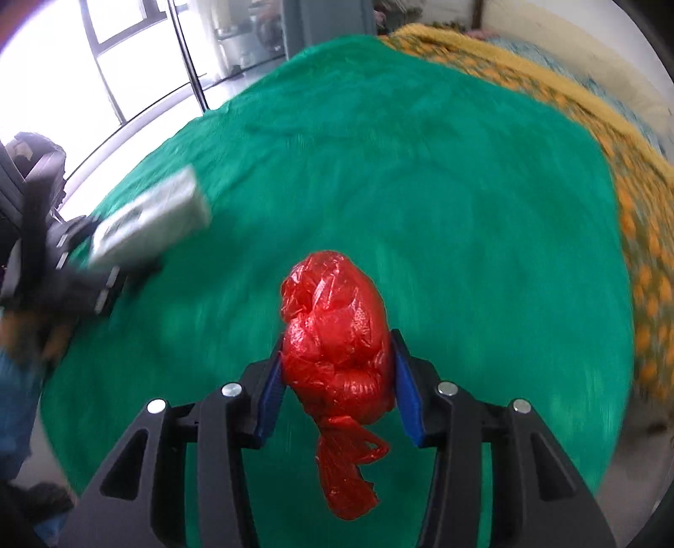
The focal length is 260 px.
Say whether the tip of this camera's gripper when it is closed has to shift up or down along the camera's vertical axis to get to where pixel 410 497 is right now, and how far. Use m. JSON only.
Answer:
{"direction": "down", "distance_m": 0.082}

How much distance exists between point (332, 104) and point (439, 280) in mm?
296

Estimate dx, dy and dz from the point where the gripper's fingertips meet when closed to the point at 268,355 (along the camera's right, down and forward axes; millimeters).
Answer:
(-41, 9, 18)

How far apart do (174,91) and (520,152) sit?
3.070 meters

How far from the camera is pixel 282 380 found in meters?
0.099

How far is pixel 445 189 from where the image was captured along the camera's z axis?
0.684ft

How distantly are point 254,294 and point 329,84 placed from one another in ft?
1.283

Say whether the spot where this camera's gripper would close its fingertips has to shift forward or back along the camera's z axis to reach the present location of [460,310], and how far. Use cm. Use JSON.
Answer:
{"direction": "forward", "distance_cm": 2.4}

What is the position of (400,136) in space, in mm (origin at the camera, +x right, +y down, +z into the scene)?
(73, -160, 253)

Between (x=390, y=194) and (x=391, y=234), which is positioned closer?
(x=391, y=234)

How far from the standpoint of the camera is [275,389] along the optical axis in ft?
0.287

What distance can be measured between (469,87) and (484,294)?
0.437 metres

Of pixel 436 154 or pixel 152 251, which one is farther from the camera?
pixel 436 154

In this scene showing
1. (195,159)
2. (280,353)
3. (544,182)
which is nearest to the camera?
(280,353)

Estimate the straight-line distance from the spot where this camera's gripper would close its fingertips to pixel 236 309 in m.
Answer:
0.078

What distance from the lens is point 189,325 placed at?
0.525ft

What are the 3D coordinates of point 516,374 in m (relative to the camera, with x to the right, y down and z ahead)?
(0.115, 0.061, 0.127)

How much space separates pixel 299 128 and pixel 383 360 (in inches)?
11.17

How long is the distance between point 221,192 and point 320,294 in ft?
0.593

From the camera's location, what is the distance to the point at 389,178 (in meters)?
0.219

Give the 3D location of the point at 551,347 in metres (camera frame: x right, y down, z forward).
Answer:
(0.152, 0.048, 0.131)

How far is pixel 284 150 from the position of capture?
252 millimetres

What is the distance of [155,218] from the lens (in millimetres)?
165

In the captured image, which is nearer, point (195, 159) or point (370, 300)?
point (370, 300)

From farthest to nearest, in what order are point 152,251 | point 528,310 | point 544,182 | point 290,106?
point 290,106, point 544,182, point 152,251, point 528,310

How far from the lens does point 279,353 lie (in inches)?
3.97

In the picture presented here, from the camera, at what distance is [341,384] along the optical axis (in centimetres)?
9.1
